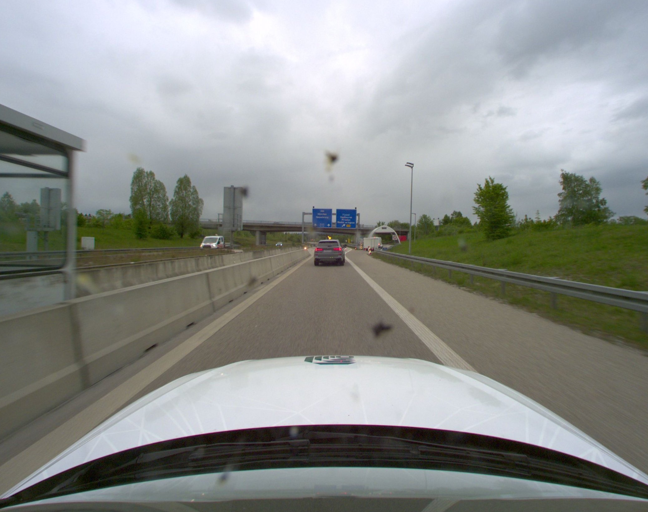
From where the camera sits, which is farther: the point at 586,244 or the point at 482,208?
the point at 482,208

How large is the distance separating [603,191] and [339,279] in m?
55.4

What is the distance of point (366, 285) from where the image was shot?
10.8m

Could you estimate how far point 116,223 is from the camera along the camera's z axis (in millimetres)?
67115

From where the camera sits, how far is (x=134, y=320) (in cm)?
421

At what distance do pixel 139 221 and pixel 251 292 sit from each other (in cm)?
5012

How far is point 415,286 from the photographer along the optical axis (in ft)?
34.1

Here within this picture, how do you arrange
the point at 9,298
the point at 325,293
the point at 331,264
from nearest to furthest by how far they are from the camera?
the point at 9,298 < the point at 325,293 < the point at 331,264

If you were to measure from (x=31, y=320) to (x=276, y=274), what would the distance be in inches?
455

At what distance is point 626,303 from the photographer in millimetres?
4819

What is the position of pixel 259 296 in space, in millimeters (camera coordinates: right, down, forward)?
(-1889, 1144, 8916)

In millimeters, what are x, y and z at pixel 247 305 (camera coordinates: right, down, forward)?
(-1921, 1207, 7575)

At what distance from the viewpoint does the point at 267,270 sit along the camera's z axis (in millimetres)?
12810

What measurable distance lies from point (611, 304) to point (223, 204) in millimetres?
22237

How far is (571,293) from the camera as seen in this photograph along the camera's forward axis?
593 centimetres

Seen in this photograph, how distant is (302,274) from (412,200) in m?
23.7

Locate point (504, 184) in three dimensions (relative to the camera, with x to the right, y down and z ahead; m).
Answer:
(16.29, -6.38, 26.98)

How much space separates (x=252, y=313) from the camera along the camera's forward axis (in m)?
6.62

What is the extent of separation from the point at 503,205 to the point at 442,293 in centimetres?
2224

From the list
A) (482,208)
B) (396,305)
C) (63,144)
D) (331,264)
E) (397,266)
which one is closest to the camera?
(63,144)

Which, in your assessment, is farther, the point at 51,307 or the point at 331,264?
the point at 331,264

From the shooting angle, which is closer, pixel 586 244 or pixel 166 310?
pixel 166 310

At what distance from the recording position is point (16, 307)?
3.12 metres
